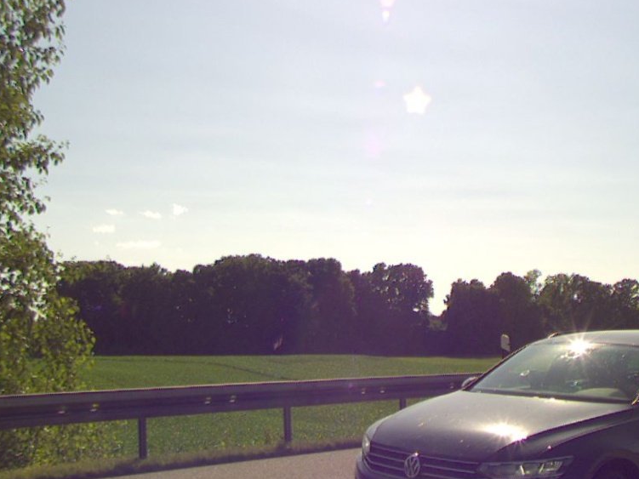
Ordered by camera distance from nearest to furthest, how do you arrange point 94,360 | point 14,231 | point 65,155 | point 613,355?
point 613,355 → point 94,360 → point 14,231 → point 65,155

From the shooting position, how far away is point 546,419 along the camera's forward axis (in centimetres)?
531

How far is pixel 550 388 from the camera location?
610cm

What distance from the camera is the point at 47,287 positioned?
1191 centimetres

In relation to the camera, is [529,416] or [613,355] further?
[613,355]

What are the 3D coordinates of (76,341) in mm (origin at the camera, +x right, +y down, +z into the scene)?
(-3217, 1326, 11269)

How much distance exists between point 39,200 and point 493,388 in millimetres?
7501

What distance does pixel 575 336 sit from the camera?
7.08m

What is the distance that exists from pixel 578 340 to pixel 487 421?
5.59 feet

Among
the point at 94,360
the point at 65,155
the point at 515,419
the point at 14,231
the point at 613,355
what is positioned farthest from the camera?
the point at 65,155

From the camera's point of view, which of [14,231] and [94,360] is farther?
[14,231]

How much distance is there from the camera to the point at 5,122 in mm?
12348

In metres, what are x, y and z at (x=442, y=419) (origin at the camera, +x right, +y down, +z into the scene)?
(0.90, 1.26, 6.06)

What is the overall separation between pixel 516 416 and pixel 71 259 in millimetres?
8935

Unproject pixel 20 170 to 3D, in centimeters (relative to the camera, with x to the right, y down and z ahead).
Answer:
(-446, -97, 1302)

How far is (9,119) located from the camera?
39.3ft

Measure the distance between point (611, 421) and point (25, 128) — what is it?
35.2ft

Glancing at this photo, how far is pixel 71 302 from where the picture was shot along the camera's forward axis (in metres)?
12.3

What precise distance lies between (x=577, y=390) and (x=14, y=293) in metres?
7.37

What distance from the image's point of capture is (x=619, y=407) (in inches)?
211

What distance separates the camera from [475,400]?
626cm

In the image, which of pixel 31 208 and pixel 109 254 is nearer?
pixel 31 208

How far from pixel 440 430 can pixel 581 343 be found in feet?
5.82
